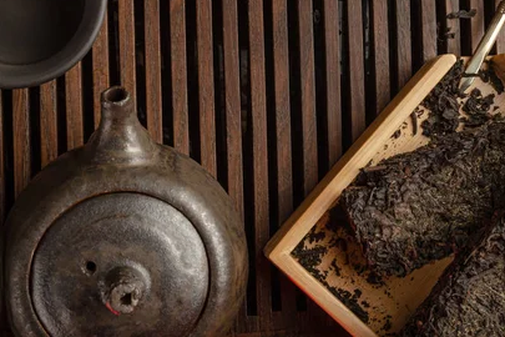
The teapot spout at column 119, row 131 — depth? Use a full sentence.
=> From the viewpoint of this photo, the teapot spout at column 119, row 131 is 40.9 centimetres away.
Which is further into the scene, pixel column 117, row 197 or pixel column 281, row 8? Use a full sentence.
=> Of pixel column 117, row 197 and pixel column 281, row 8, the more distant from the viewpoint is pixel column 281, row 8.
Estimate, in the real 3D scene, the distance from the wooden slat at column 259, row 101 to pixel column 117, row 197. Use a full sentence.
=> In the real scene, the wooden slat at column 259, row 101 and pixel column 117, row 197 are separated by 8.8 centimetres, point to point.
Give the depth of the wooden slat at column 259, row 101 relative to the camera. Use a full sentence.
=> Along the camera's viewing axis, the wooden slat at column 259, row 101 is 47.4 centimetres out.
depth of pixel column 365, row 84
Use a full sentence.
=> The z-distance from the camera to pixel column 365, row 84 is 48.4 centimetres.
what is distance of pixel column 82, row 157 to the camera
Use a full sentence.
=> The camera is separated from pixel column 82, row 157 by 41.7 centimetres.
